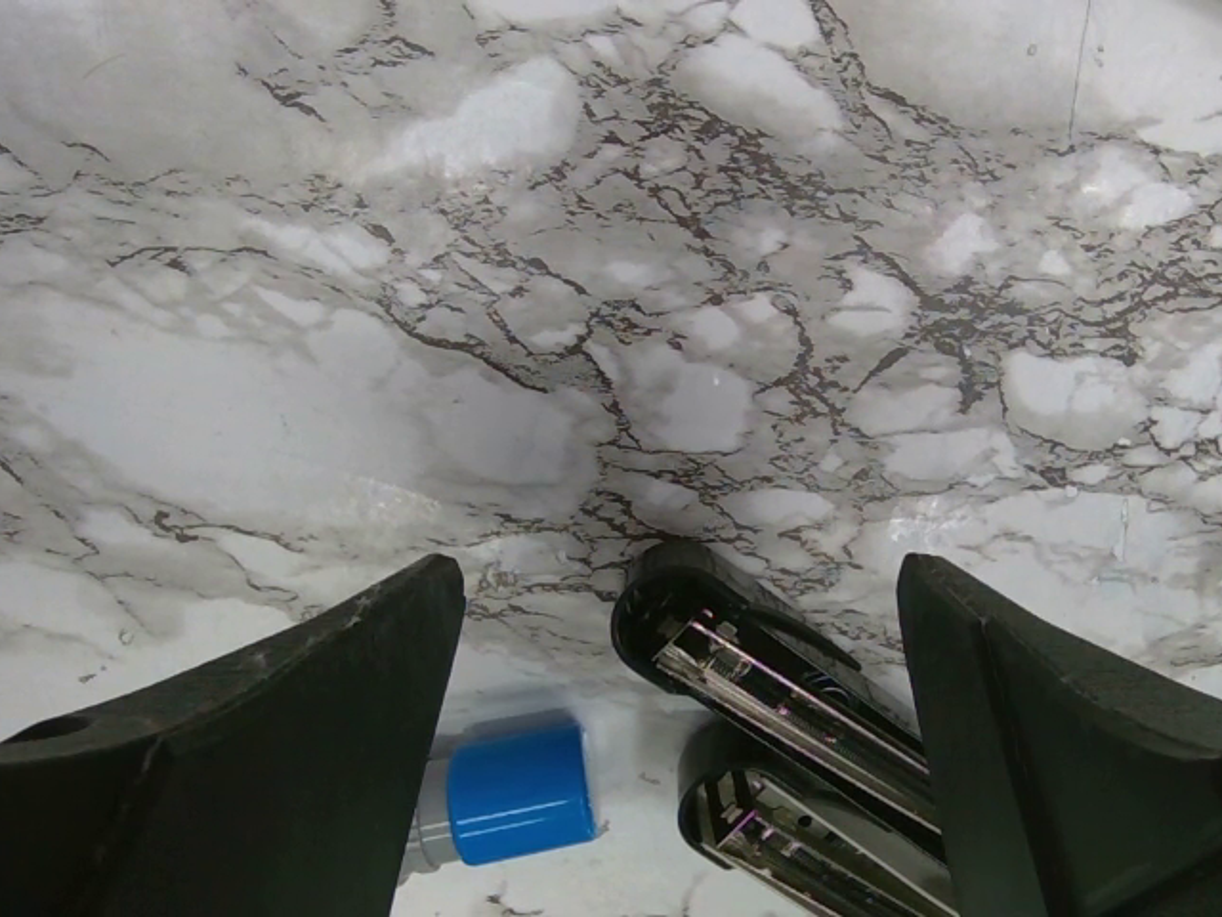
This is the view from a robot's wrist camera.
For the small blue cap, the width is 3.1 cm.
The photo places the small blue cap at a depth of 18.8 cm.
